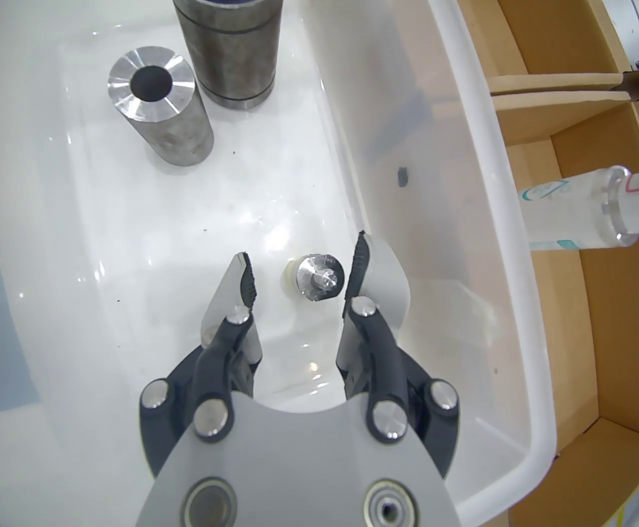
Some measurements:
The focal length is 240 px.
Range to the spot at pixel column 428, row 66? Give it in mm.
Roughly 87mm from the viewpoint.

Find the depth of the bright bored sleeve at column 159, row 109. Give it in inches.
Maybe 4in.

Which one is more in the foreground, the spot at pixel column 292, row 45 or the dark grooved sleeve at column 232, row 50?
Should be the dark grooved sleeve at column 232, row 50.

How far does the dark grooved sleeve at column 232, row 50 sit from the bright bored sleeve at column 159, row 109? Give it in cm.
Straight line: 5cm.

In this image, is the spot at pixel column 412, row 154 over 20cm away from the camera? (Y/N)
N

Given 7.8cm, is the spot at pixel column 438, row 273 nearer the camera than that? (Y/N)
N

